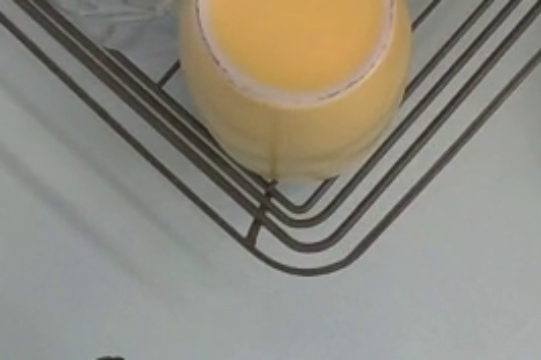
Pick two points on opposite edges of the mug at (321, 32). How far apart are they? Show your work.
Physical size ≈ 6.6 cm
Opposite edges: (181, 5), (409, 49)
Size in the image = √((409 - 181)² + (49 - 5)²) = 232 px
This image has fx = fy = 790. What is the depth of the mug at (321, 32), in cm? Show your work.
Distance = focal length · physical size / size in the image = 790 · 6.6 / 232 = 22.5 cm
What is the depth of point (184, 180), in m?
0.344
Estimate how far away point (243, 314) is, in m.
0.350
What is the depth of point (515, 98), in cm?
35.5
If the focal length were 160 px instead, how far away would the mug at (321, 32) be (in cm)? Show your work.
Distance = focal length · physical size / size in the image = 160 · 6.6 / 232 = 4.6 cm
